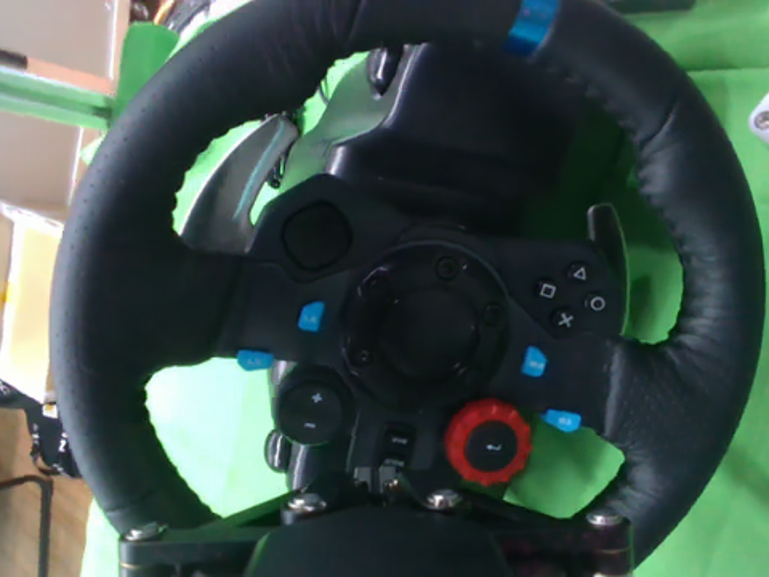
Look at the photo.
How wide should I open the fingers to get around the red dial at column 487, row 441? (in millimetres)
34 millimetres
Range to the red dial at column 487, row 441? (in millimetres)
296 millimetres
